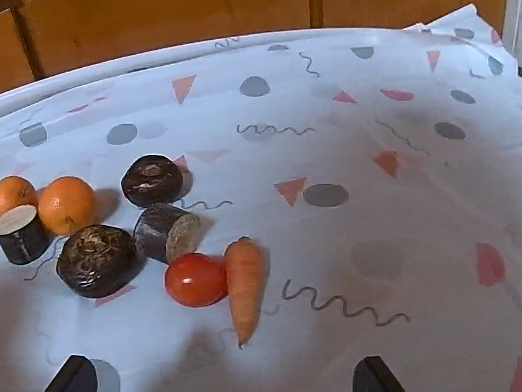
- For someone being photographed and looking back at this camera, is the patterned cloth at (440, 221) on their left or right?
- left
- Tapping the patterned cloth at (440, 221) on its left edge sends it which way, away from the centre or toward the centre of the image?
- away from the centre
